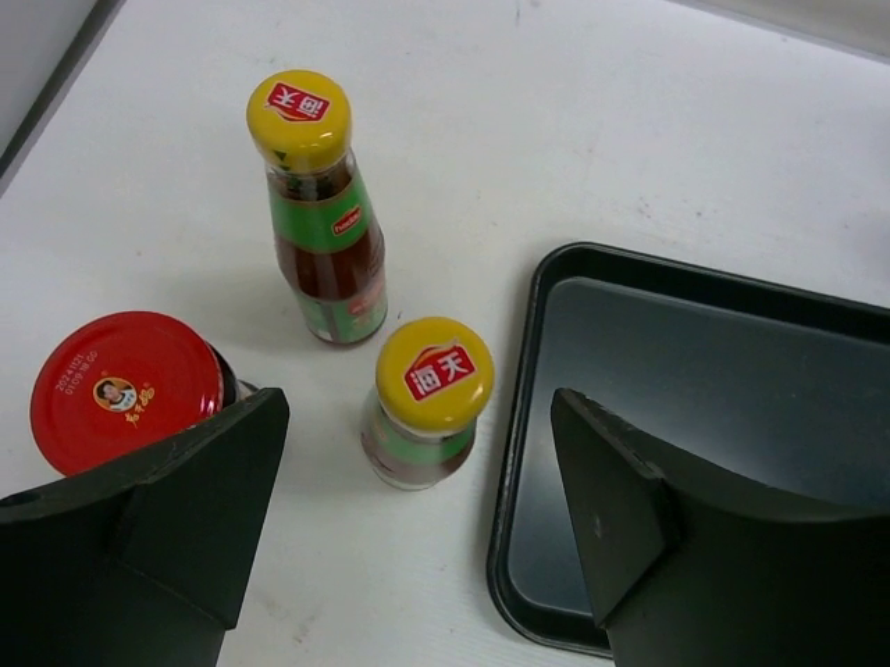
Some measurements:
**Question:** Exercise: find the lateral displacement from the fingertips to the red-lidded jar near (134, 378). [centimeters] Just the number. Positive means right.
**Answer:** -10.5

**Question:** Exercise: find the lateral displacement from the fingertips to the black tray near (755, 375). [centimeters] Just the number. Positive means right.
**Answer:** +22.0

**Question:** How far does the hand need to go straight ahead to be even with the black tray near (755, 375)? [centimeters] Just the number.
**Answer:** 12.9

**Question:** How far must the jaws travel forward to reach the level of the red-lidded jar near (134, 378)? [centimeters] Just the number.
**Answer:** 3.2

